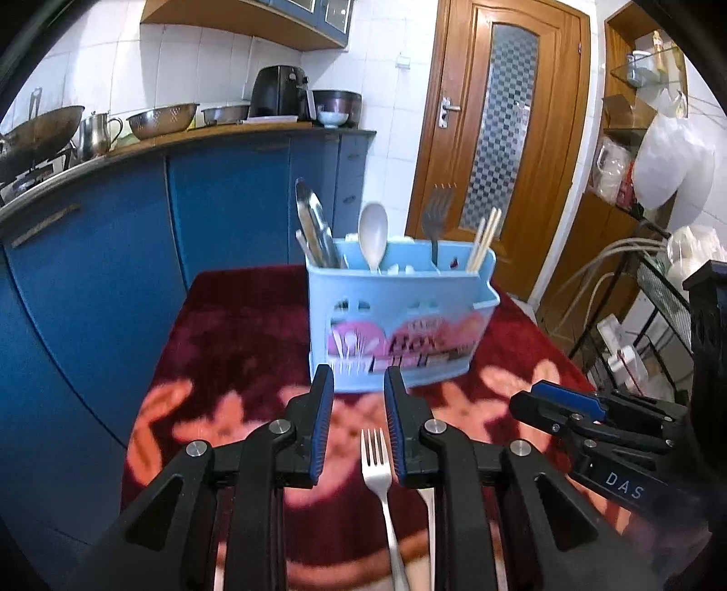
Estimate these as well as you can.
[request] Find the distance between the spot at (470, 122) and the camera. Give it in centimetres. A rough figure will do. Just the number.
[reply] 117
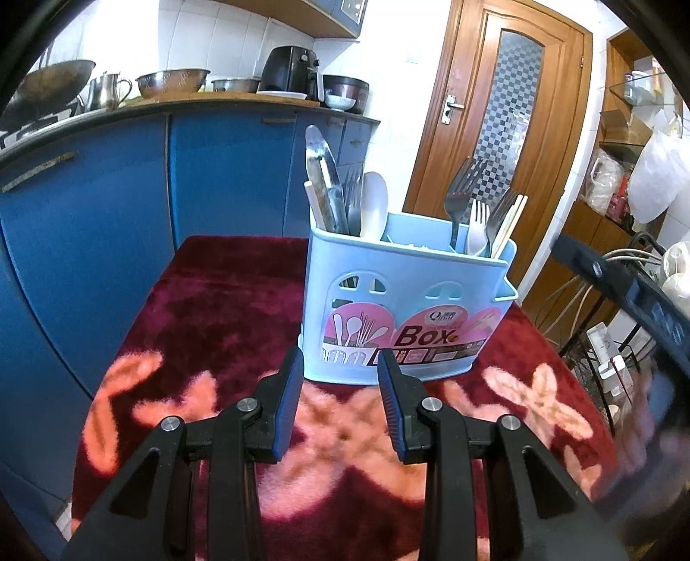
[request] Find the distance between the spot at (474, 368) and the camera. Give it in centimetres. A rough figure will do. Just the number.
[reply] 27
